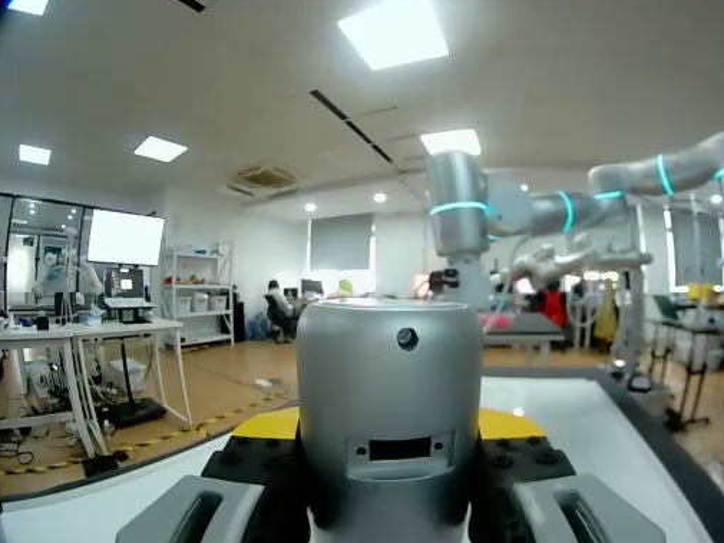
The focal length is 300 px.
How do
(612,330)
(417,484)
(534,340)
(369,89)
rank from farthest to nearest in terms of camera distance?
(612,330) > (369,89) > (534,340) > (417,484)

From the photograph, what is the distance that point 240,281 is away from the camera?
17.182 ft

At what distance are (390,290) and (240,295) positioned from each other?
2723 millimetres

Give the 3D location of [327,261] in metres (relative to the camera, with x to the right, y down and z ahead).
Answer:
(-0.641, -0.187, 5.639)

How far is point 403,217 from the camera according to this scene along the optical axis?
17.323 feet

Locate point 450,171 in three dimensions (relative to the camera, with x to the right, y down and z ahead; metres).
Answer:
(0.147, -0.171, 0.478)

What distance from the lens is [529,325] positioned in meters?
1.648

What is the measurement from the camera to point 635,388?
49.06 inches

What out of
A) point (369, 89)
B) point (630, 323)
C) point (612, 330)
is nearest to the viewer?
point (630, 323)

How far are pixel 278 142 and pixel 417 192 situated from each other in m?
2.387

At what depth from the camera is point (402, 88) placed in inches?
87.23

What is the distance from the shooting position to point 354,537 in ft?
0.199

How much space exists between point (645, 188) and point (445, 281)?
1.901 ft

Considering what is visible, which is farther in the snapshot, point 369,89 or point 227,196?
point 227,196

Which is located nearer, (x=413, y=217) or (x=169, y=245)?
(x=169, y=245)

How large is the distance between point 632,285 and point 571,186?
280.7cm

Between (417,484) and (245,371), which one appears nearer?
(417,484)

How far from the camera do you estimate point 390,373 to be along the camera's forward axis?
6.5 cm

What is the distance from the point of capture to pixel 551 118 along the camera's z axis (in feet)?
7.495

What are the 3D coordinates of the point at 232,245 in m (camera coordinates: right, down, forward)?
(-2.244, -0.452, 4.932)

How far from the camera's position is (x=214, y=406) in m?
2.122

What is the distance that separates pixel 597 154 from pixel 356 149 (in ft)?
9.916

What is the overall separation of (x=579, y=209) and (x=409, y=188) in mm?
4110
